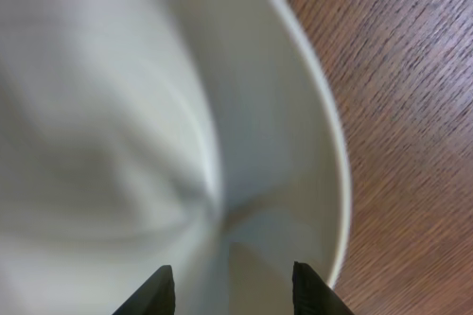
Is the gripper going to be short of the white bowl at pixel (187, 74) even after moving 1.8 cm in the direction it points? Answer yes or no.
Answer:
Yes.
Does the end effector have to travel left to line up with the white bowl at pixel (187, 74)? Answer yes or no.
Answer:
Yes.
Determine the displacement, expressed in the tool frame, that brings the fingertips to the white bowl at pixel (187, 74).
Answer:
Left by 1.4 cm, up by 5.6 cm, forward by 4.3 cm.
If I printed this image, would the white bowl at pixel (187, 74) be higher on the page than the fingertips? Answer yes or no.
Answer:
Yes.
